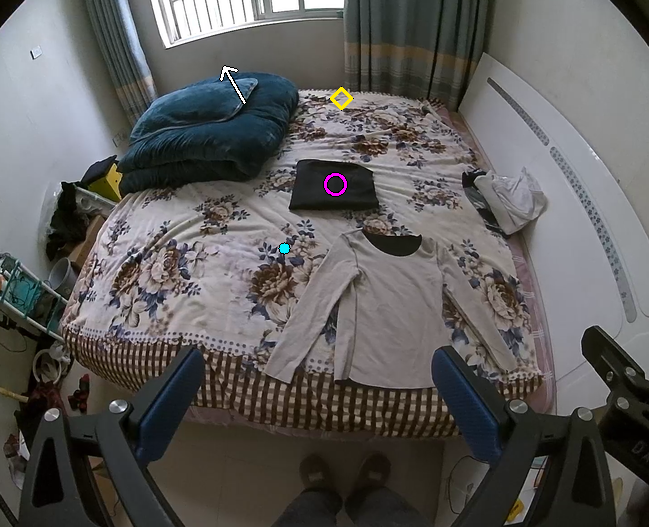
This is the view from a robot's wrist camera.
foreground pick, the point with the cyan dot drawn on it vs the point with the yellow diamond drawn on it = the point with the cyan dot drawn on it
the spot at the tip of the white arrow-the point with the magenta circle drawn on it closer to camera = the point with the magenta circle drawn on it
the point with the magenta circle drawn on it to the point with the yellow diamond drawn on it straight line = 30 inches
